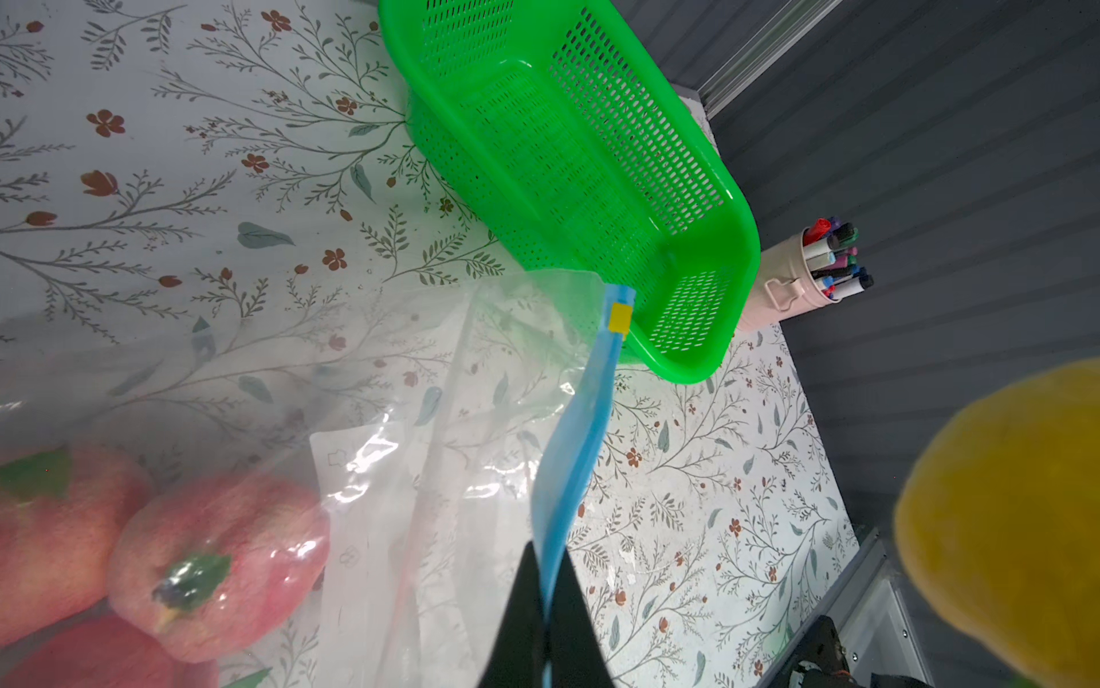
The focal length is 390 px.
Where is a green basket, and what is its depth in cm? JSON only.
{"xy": [552, 122], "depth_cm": 43.8}
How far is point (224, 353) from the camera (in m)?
0.241
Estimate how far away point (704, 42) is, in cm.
58.4
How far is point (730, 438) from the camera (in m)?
0.474
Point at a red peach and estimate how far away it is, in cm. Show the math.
Location: (238, 593)
Endpoints: (151, 502), (292, 612)
Apparent span = √((292 − 151)² + (612 − 502)²) = 179 px
Actual span ≈ 8.6 cm
Depth = focal length × actual span / apparent span = 390 × 8.6 / 179 = 18.7 cm
